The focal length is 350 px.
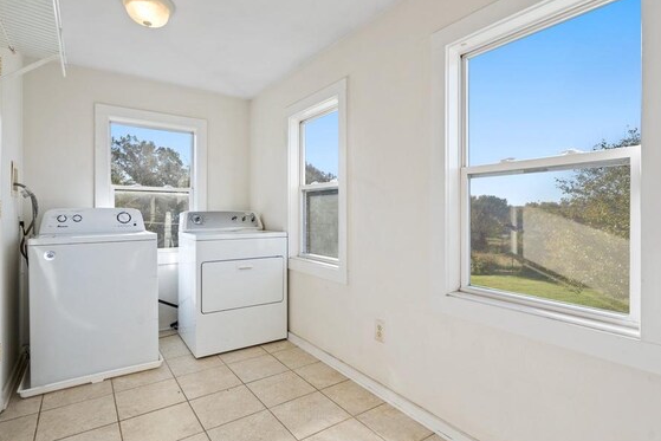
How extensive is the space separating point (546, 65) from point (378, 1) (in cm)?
103

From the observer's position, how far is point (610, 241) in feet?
4.15

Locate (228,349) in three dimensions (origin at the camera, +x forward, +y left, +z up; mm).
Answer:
(2832, 813, -1032)

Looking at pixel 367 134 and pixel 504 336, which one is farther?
pixel 367 134

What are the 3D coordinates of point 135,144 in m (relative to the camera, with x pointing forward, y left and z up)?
(3.26, 1.79, 0.70)

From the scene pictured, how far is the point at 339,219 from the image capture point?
2446 mm

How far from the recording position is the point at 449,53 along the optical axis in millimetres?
1725

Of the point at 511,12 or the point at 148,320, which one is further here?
the point at 148,320

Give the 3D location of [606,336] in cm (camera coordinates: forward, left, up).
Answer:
(118, -95, -40)

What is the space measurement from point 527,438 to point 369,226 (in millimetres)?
1297

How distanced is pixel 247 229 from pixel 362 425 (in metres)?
2.03

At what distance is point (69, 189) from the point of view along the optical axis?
2.92 metres

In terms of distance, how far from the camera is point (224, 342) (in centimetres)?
280

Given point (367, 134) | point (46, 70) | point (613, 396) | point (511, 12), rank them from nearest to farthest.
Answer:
point (613, 396) < point (511, 12) < point (367, 134) < point (46, 70)

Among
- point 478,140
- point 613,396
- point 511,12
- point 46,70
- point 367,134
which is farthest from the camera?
point 46,70

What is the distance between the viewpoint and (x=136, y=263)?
2.49m

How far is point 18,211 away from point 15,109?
28.1 inches

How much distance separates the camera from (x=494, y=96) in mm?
1657

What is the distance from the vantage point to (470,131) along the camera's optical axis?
175 cm

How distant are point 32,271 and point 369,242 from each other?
2090mm

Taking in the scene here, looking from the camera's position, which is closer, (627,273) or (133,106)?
(627,273)

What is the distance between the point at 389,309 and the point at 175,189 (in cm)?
244

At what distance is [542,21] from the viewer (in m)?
1.45
